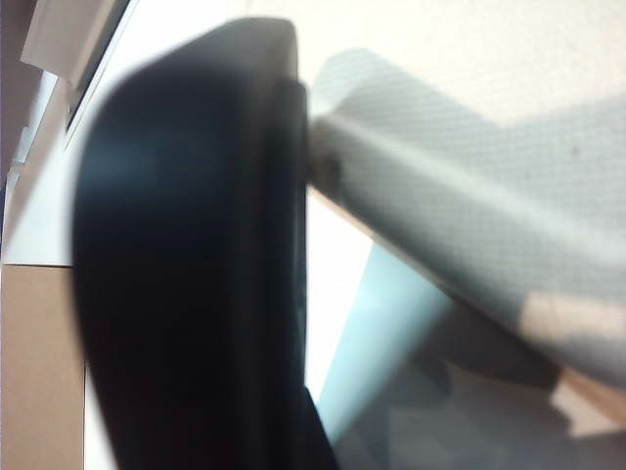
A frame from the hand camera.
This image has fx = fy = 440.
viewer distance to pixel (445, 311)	12.8 cm.
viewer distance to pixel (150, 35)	35.1 cm.
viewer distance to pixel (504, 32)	12.3 cm.
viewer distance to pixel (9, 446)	32.7 cm.
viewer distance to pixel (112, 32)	43.9 cm.
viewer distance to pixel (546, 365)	10.8 cm.
